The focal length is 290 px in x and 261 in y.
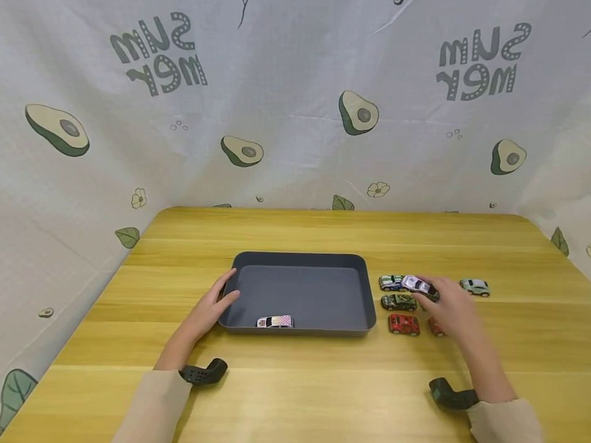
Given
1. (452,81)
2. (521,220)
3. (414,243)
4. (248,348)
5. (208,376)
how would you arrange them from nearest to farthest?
(208,376), (248,348), (452,81), (414,243), (521,220)

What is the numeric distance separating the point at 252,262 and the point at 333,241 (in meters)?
0.191

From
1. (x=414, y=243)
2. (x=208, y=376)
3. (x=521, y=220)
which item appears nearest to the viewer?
(x=208, y=376)

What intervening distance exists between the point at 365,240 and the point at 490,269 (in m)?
0.272

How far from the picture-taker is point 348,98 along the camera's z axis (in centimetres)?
57.8

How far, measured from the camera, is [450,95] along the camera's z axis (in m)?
0.565

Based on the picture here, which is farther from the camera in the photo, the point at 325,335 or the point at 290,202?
the point at 290,202

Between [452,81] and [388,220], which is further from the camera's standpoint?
[388,220]

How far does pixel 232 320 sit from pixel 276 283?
0.113 metres

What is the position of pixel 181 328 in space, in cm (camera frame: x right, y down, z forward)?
(-17.7, 18.5, 46.2)

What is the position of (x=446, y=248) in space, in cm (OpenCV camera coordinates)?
(35.2, 6.9, 65.9)

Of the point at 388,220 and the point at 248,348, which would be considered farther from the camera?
the point at 388,220

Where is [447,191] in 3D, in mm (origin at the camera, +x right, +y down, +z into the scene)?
(390, -86, 727)

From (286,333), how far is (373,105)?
513mm

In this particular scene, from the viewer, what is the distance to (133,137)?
1.943ft

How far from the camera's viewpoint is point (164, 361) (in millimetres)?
434

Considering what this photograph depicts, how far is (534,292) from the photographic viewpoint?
55.2 centimetres

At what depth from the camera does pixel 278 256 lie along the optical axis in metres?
0.631

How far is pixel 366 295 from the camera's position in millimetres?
560

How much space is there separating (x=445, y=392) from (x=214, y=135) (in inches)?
25.55

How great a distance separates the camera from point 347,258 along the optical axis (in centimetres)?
63.8

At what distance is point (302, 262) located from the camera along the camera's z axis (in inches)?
24.59

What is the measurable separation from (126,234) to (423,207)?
0.728 meters
